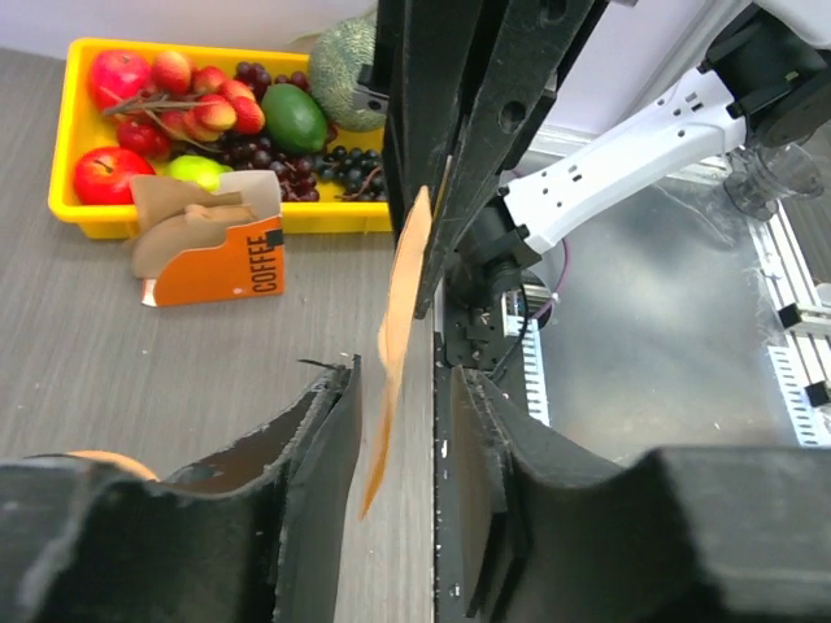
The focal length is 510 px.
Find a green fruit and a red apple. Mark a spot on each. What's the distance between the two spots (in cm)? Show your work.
Green fruit: at (295, 120), depth ≈ 55.5 cm
Red apple: at (105, 169), depth ≈ 49.3 cm
Difference across the image ≈ 18.5 cm
Depth difference = 55.5 - 49.3 = 6.2 cm
Total distance = √(difference across the image² + depth difference²) = √(18.5² + 6.2²) = 19.5 cm
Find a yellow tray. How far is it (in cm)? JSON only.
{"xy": [82, 129], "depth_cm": 54.4}
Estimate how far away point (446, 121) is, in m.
0.163
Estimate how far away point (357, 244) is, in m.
0.604
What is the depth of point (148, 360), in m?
0.489
